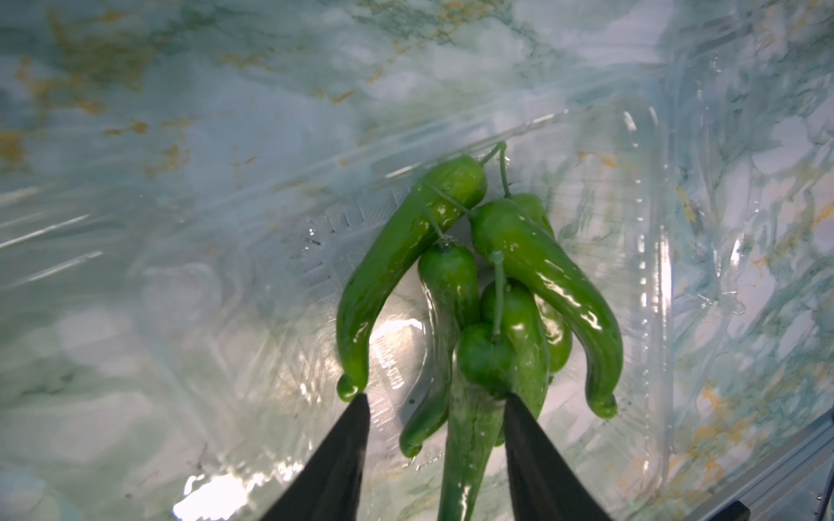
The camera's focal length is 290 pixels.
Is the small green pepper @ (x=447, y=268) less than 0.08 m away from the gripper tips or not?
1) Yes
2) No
1
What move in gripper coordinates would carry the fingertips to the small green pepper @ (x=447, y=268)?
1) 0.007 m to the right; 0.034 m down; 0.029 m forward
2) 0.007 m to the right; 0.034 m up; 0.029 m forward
2
